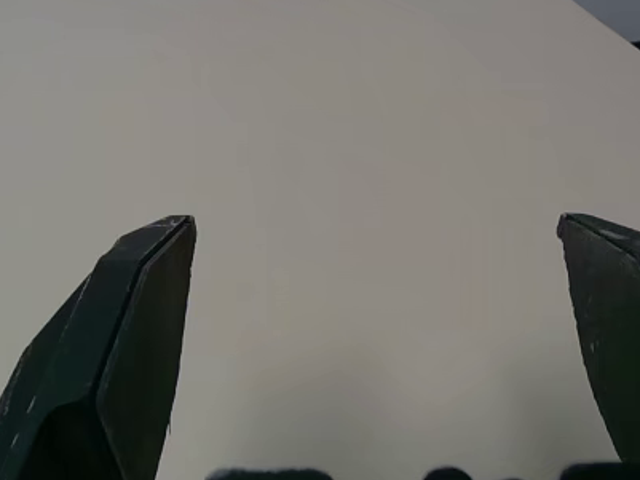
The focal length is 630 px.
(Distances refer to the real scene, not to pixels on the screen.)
The vector from pixel (307,407) to pixel (535,145) has a length of 6.6 inches.
Depth comparison of pixel (307,407) and pixel (535,145): the farther is pixel (535,145).
Between pixel (286,389) and pixel (433,150), the nearer to the camera turns out to be pixel (286,389).
distance from pixel (620,179) to pixel (286,389) is roughly 6.7 inches
As the crow flies, pixel (554,120) to pixel (433,150) is 2.6 inches.
